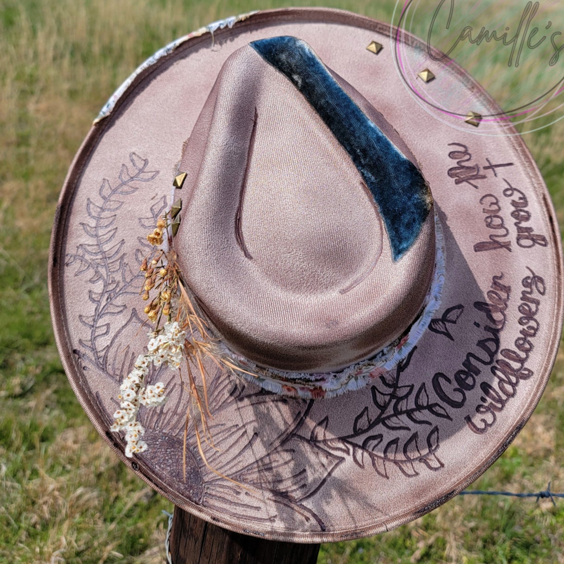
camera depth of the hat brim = 0.46 m.
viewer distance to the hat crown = 0.42 m.
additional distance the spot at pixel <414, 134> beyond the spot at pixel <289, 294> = 0.13 m.
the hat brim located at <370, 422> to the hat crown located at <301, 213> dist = 0.16 m.
